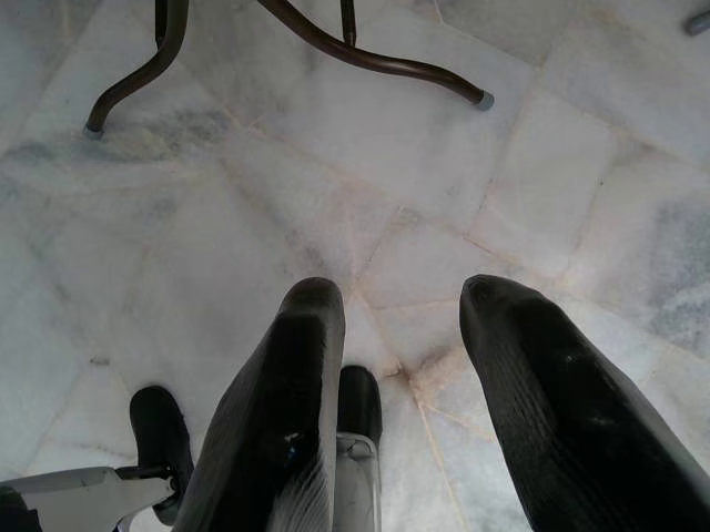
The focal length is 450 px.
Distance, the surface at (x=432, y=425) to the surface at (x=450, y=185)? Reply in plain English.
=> Roughly 35.5 cm in a straight line.
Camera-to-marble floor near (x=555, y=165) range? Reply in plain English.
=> The depth is 67.8 cm.
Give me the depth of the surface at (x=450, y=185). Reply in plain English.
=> That's 68.4 cm.
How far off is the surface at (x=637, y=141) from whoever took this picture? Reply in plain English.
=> Somewhere near 67.5 cm.
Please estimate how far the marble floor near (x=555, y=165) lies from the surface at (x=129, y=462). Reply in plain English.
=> They're about 78.2 cm apart.
